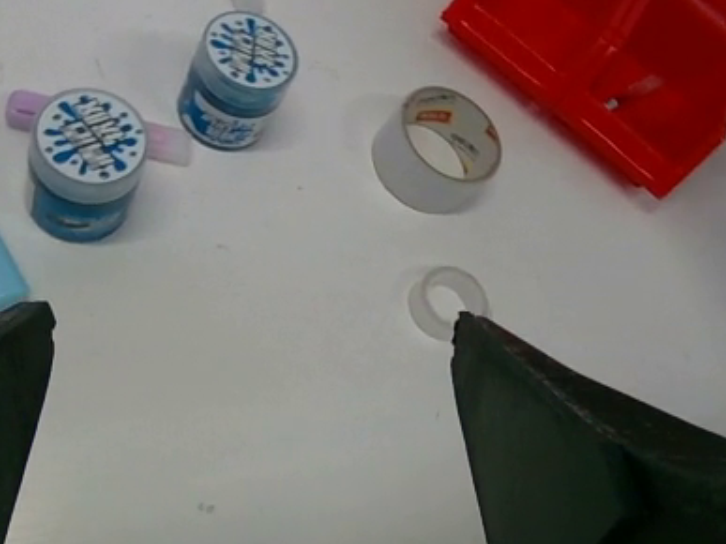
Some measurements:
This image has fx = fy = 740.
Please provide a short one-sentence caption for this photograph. Two blue jars, two rolls of tape and a red container rest on a white surface in view of a dark gripper.
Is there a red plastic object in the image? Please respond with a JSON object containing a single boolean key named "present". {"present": true}
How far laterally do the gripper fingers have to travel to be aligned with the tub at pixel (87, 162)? Left 0.097 metres
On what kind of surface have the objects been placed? A plain white surface
